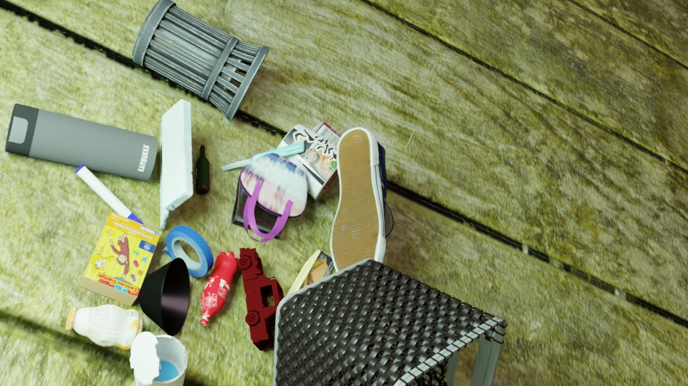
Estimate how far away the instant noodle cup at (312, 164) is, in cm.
132.8
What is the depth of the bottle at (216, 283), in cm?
113.1
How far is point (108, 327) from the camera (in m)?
0.977
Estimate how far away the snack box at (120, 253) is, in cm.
108.5
